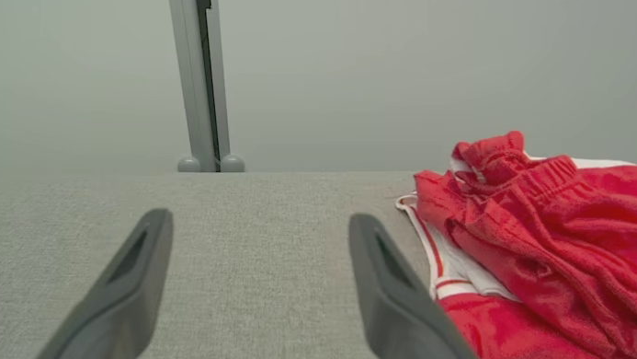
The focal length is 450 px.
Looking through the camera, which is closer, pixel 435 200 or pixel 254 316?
pixel 254 316

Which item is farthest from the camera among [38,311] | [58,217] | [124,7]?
[124,7]

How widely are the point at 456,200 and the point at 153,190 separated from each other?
0.827 ft

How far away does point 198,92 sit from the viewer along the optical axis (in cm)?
67.0

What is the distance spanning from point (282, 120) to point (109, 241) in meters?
0.421

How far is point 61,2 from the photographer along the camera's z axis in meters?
0.602

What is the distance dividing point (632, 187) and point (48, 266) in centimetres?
38.2

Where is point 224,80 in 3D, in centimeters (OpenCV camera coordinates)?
(-14.1, -14.9, 66.5)

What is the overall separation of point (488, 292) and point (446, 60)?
475 mm

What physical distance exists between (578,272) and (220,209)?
24.2cm

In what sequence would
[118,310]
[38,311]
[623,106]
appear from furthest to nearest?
[623,106] > [38,311] > [118,310]

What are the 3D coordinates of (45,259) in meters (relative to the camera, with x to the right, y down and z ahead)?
(-0.187, 0.054, 0.287)

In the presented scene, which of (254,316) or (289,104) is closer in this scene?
(254,316)

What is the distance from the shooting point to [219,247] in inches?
12.02

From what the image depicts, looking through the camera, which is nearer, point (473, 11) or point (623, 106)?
point (473, 11)

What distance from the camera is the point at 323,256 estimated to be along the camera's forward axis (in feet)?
0.983

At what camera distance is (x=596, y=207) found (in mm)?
236

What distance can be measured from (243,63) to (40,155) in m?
0.381

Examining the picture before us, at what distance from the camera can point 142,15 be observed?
614 mm

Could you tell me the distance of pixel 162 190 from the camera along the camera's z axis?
390mm

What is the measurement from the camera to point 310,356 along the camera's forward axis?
0.227 meters

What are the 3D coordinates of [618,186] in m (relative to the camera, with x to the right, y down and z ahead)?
(0.187, 0.004, 0.302)

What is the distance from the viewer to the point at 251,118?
69.3cm
